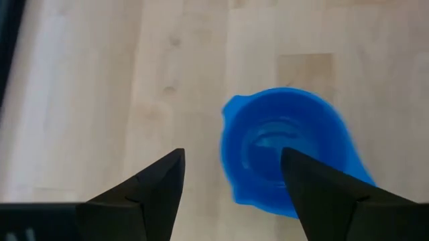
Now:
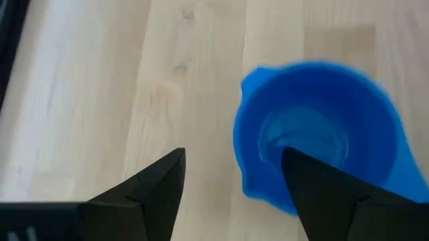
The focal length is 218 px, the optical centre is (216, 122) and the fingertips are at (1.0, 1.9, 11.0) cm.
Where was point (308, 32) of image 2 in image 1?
[279, 60]
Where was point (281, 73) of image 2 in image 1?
[256, 98]
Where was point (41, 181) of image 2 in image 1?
[40, 195]
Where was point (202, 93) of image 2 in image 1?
[190, 112]
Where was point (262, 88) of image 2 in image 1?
[242, 110]
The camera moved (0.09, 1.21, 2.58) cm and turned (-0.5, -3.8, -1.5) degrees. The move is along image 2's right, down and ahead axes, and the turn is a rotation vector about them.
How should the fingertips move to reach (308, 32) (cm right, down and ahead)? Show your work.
Same point in image 1: (279, 60)
Lens distortion: small
Corrected for the turn = (279, 60) rotated by (0.5, 3.8, 1.5) degrees = (297, 58)
Shift in y = 58 - 32 = 26 px
Pixels from centre = 58 - 122 = -64 px
Depth = (focal length · move down - pixels from centre · move ahead) / shift = (218 · 1.21 - (-64) · 2.58) / 26 = (263.78 - (-165.12)) / 26 = 428.9 / 26 = 16.5 cm
Right of the camera ≈ 7.1 cm
Down from the camera ≈ -6.9 cm
From the fingertips = (right, down, depth) - fingertips = (7.1, -6.9, 16.5) - (1.0, 1.9, 11.0) = (6.1, -8.8, 5.5) cm
Between the fingers? no
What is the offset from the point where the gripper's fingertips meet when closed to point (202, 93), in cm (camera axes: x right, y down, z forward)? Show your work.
Same point in image 1: (190, 112)
Lens distortion: small
Corrected for the turn = (190, 112) rotated by (0.5, 3.8, 1.5) degrees = (205, 110)
Shift in y = 110 - 93 = 17 px
Pixels from centre = 110 - 122 = -12 px
Depth = (focal length · move down - pixels from centre · move ahead) / shift = (218 · 1.21 - (-12) · 2.58) / 17 = (263.78 - (-30.96)) / 17 = 294.74 / 17 = 17.3 cm
Right of the camera = (x - centre x) · depth / focal length = (202 - 216) · 17.3 / 218 = -1.1 cm
Down from the camera = (y - centre y) · depth / focal length = (93 - 122) · 17.3 / 218 = -2.3 cm
From the fingertips = (right, down, depth) - fingertips = (-1.1, -2.3, 17.3) - (1.0, 1.9, 11.0) = (-2.1, -4.2, 6.3) cm
Between the fingers? no
